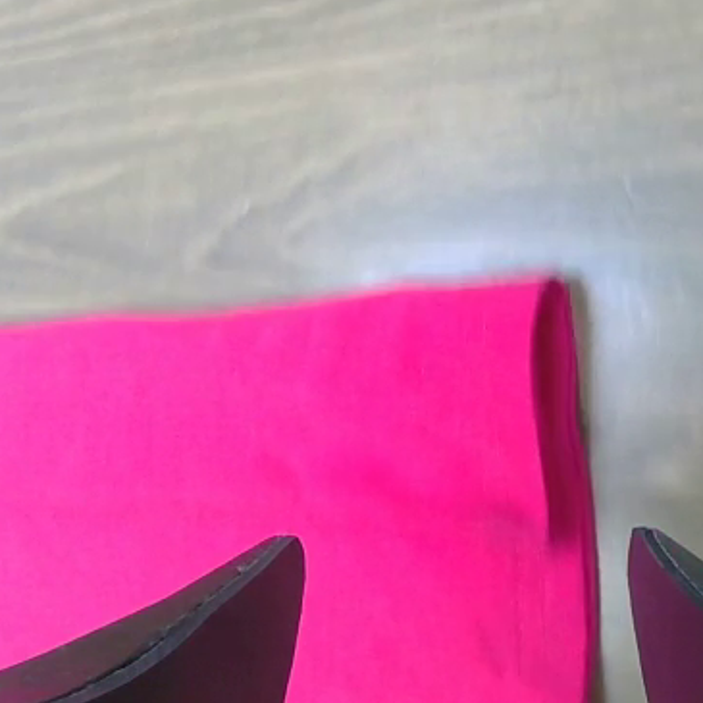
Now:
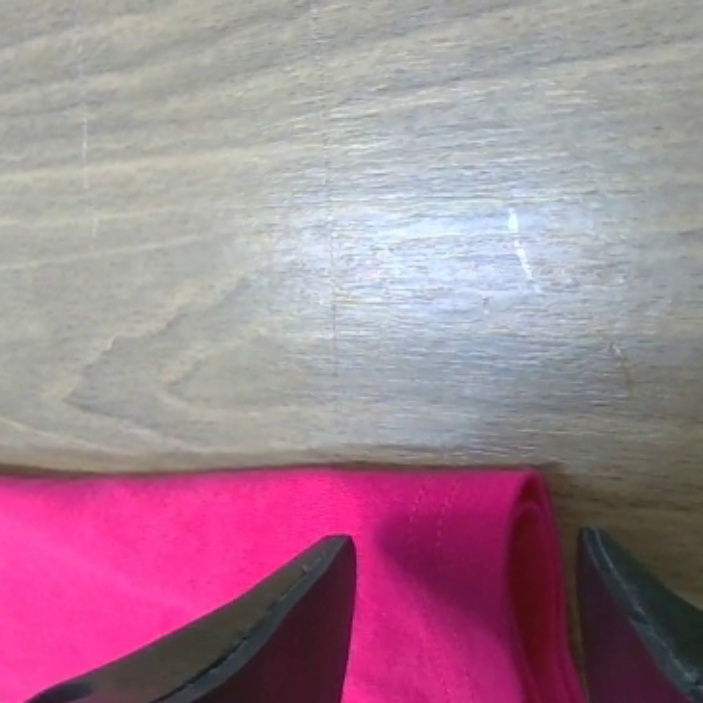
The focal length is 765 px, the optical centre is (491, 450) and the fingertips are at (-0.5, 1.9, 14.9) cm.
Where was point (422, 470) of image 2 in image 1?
[476, 291]
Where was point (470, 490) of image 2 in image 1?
[504, 302]
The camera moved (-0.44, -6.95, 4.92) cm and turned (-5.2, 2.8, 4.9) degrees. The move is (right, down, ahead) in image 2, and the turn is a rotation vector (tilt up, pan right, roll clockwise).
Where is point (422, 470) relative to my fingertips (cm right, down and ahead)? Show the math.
In image 1: (476, 291)
Lens distortion: small
Without the rotation = (476, 291) rotated by (5.2, -2.8, -4.9) degrees = (421, 220)
Disparity in y = 220 - 470 = -250 px
Pixels from centre = 220 - 450 = -230 px
Depth = (focal length * move down - pixels from centre * move ahead) / disparity = (765 * (-6.95) - (-230) * 4.92) / (-250) = (-5316.75 - (-1131.6)) / (-250) = -4185.15 / (-250) = 16.7 cm
Right of the camera = (x - centre x) * depth / focal length = (422 - 491) * 16.7 / 765 = -1.5 cm
Down from the camera = (y - centre y) * depth / focal length = (470 - 450) * 16.7 / 765 = 0.4 cm
Offset = (right, down, depth) - fingertips = (-1.5, 0.4, 16.7) - (-0.5, 1.9, 14.9) = (-1.0, -1.5, 1.8) cm
Between the fingers? no
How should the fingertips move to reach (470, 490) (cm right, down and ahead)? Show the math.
In image 1: (504, 302)
Lens distortion: small
Without the rotation = (504, 302) rotated by (5.2, -2.8, -4.9) degrees = (450, 229)
Disparity in y = 229 - 490 = -261 px
Pixels from centre = 229 - 450 = -221 px
Depth = (focal length * move down - pixels from centre * move ahead) / disparity = (765 * (-6.95) - (-221) * 4.92) / (-261) = (-5316.75 - (-1087.32)) / (-261) = -4229.43 / (-261) = 16.2 cm
Right of the camera = (x - centre x) * depth / focal length = (470 - 491) * 16.2 / 765 = -0.4 cm
Down from the camera = (y - centre y) * depth / focal length = (490 - 450) * 16.2 / 765 = 0.8 cm
Offset = (right, down, depth) - fingertips = (-0.4, 0.8, 16.2) - (-0.5, 1.9, 14.9) = (0.1, -1.1, 1.3) cm
Between the fingers? no
